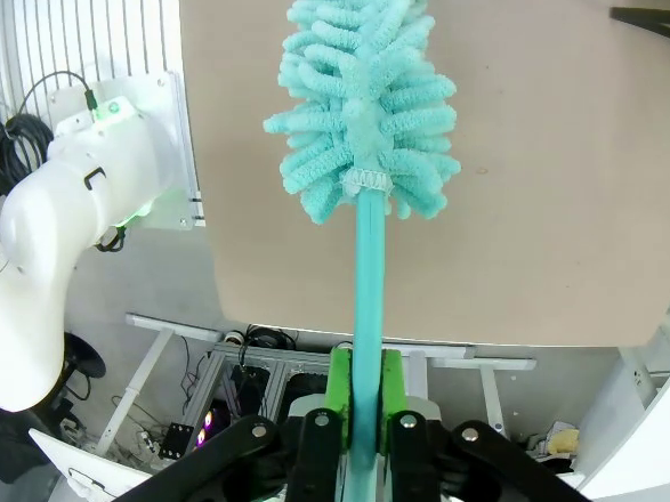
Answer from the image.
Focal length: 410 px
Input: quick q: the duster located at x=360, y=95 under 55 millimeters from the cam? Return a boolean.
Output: false
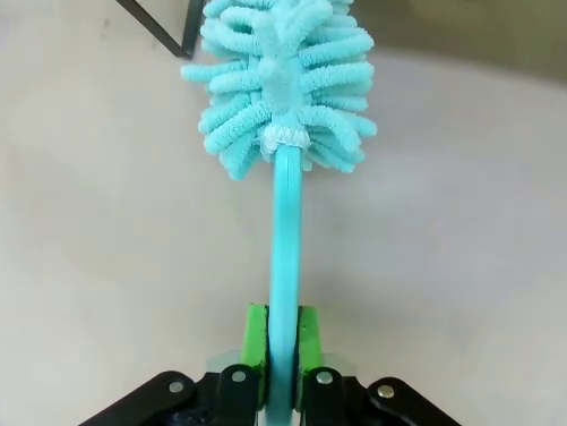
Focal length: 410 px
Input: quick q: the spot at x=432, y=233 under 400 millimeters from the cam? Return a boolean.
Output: true
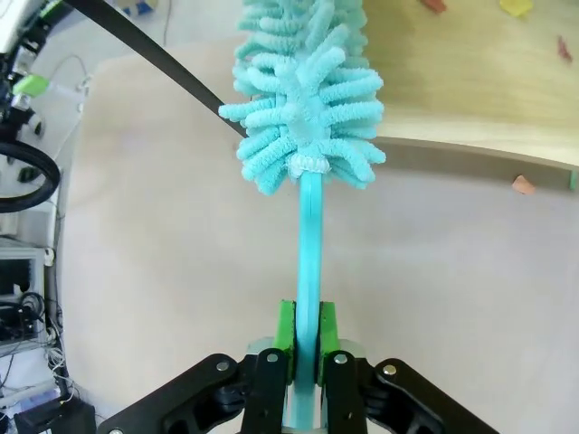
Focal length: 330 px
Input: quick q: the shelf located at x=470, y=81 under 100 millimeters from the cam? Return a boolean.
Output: false
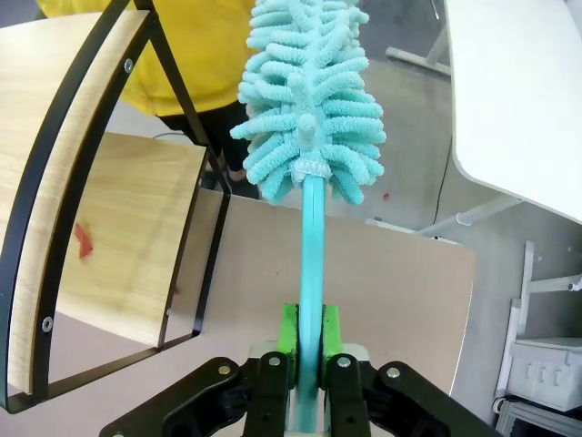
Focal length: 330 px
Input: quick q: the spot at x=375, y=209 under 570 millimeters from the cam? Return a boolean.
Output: false
